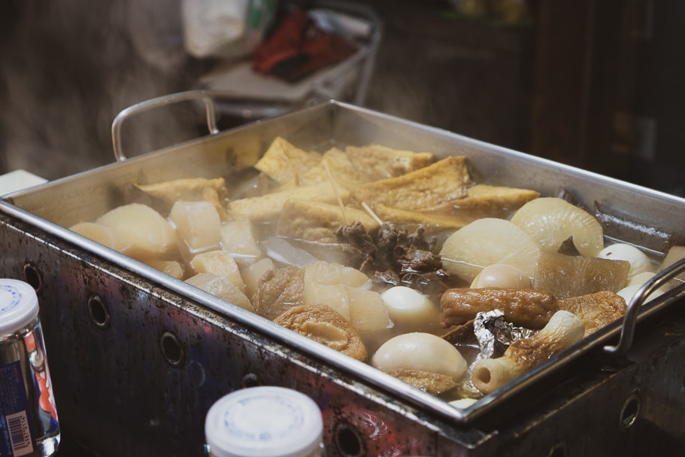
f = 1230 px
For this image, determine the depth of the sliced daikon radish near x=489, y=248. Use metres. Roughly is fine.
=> About 0.94 metres
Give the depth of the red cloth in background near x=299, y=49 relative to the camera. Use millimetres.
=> About 1894 millimetres
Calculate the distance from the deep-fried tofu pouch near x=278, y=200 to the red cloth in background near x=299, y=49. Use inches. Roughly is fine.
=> About 35 inches
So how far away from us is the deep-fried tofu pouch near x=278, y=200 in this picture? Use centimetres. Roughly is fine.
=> About 103 centimetres
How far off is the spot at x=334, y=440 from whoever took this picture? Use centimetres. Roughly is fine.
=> About 73 centimetres
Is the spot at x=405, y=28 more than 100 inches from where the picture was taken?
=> No
